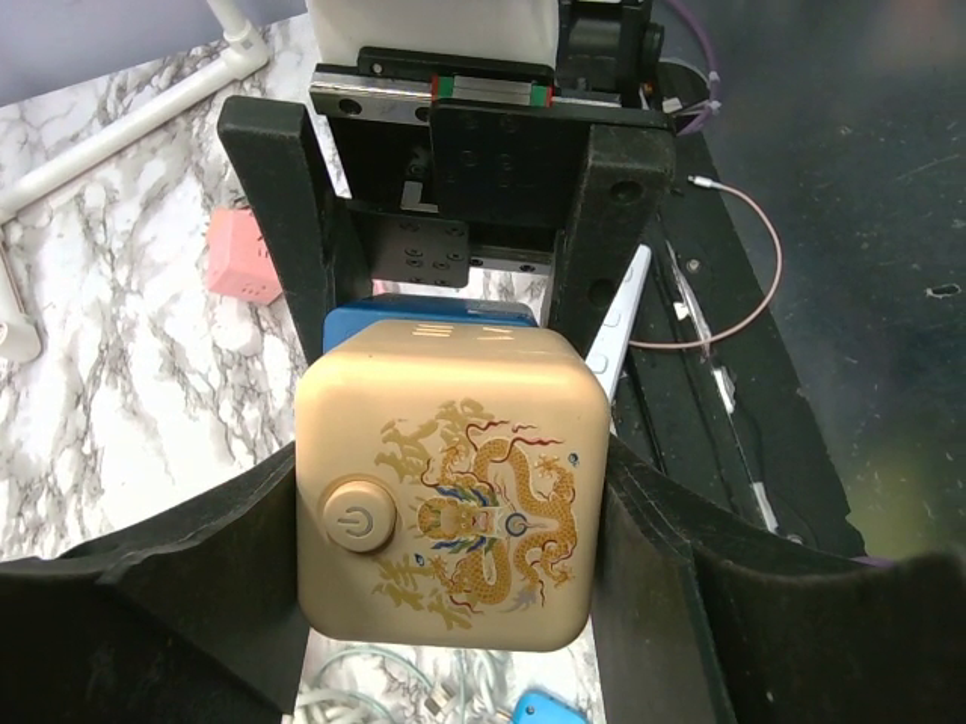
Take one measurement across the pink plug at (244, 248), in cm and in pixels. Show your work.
Actual size ≈ 8.2 cm
Edges: (244, 210), (244, 299)
Size in pixels = 299 - 210 = 89 px
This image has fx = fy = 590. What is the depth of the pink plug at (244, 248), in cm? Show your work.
Depth = focal length × actual size / size in pixels = 590 × 8.2 / 89 = 54.4 cm
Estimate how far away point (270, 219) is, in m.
0.158
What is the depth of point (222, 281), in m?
0.529
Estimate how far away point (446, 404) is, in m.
0.102
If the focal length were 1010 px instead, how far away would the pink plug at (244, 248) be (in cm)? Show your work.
Depth = focal length × actual size / size in pixels = 1010 × 8.2 / 89 = 93.1 cm
